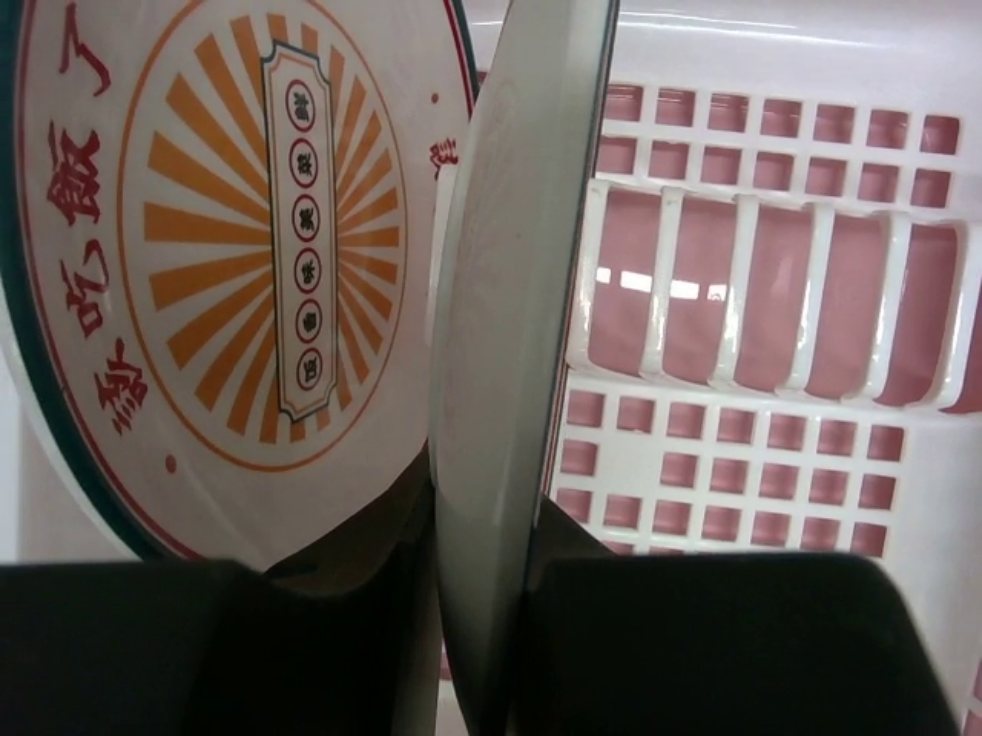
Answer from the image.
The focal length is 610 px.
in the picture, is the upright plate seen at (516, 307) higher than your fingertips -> yes
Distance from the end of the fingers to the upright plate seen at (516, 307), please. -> roughly 8.1 centimeters
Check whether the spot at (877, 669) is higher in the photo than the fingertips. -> no
